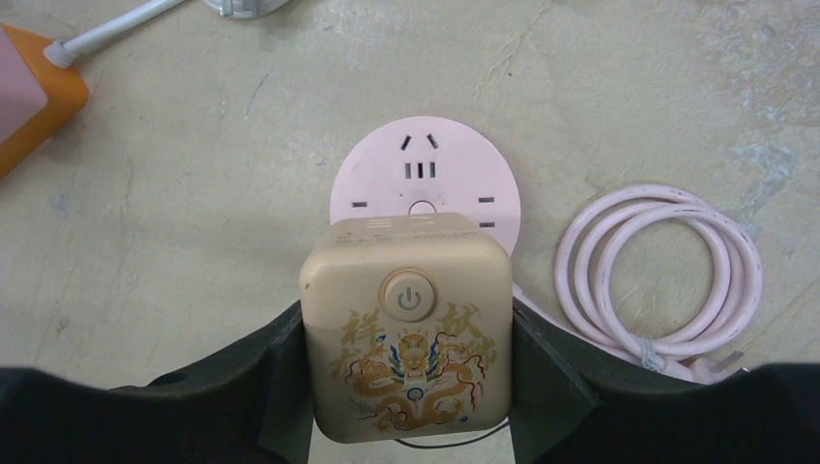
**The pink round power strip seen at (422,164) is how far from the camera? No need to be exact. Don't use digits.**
twenty-two centimetres

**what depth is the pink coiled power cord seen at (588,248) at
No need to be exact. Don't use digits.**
twenty-three centimetres

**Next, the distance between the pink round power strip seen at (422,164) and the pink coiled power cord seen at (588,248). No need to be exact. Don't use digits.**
ten centimetres

